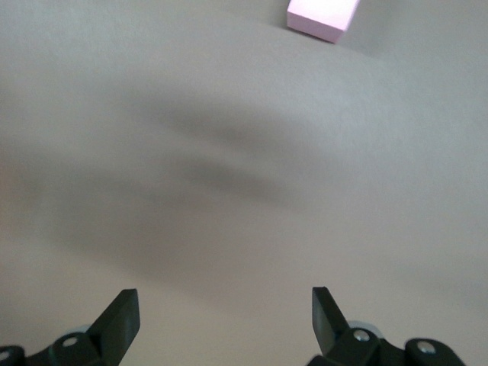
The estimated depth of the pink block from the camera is 27.7 cm.
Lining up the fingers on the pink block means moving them 8.7 cm right and 20.1 cm up.
